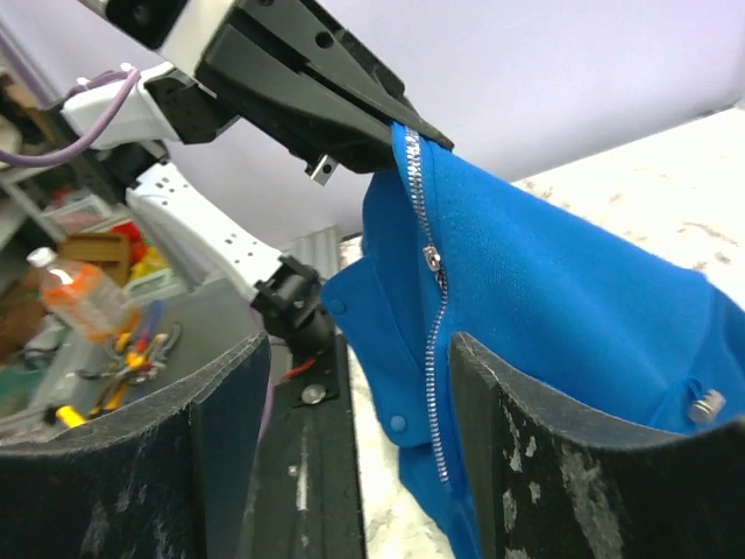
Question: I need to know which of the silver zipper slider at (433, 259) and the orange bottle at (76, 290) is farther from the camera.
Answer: the orange bottle

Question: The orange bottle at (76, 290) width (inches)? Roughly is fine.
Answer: around 4 in

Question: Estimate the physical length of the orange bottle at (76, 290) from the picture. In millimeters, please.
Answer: around 193 mm

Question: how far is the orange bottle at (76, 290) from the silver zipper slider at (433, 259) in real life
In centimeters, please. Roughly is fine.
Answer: around 78 cm

